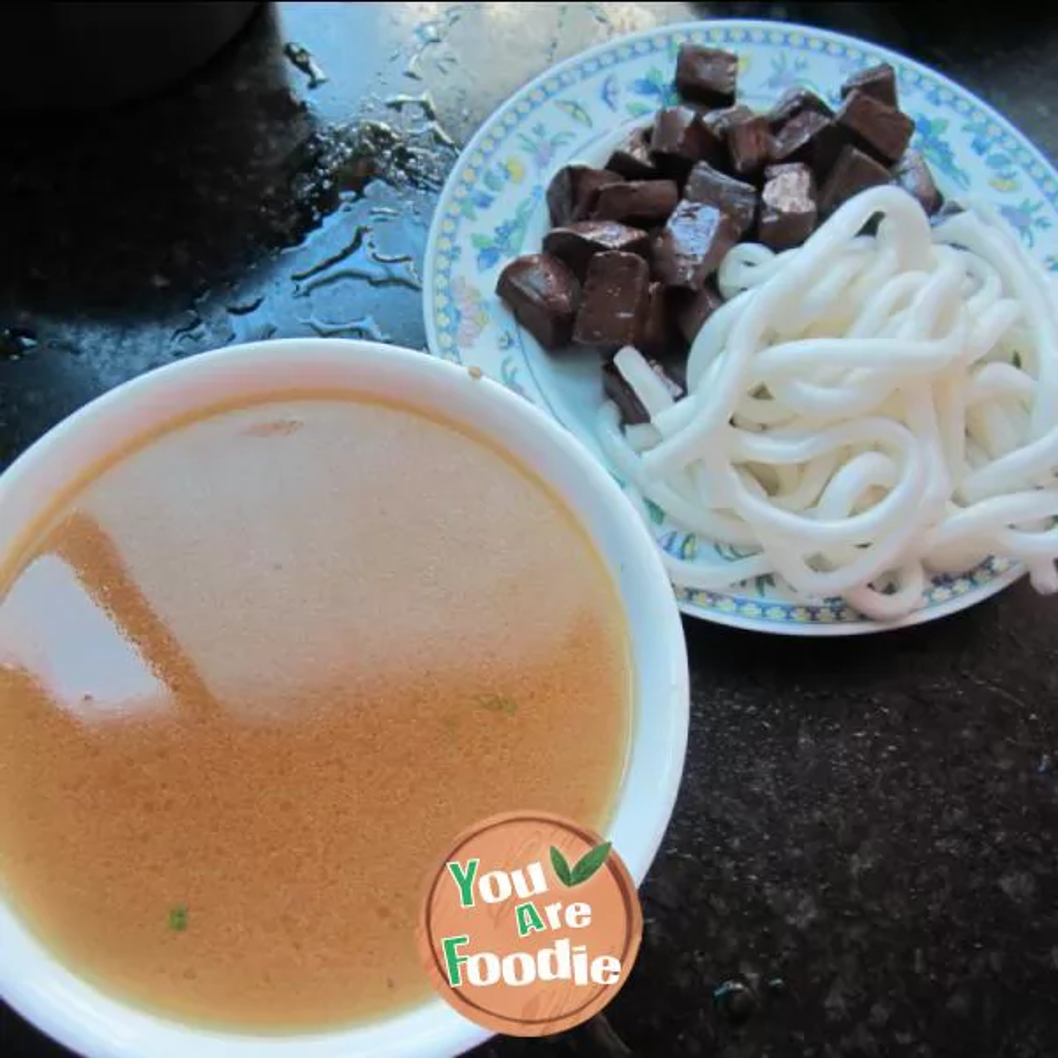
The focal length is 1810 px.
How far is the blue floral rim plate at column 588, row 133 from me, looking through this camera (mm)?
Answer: Approximately 586 mm.
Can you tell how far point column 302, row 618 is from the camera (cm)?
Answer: Its depth is about 42.8 cm.
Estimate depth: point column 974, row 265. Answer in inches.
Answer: Maybe 21.9 in.
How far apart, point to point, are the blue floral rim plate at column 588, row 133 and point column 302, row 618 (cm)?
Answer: roughly 22.9 cm
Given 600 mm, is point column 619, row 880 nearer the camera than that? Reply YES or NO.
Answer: YES.
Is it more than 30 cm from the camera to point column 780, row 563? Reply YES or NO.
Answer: YES.
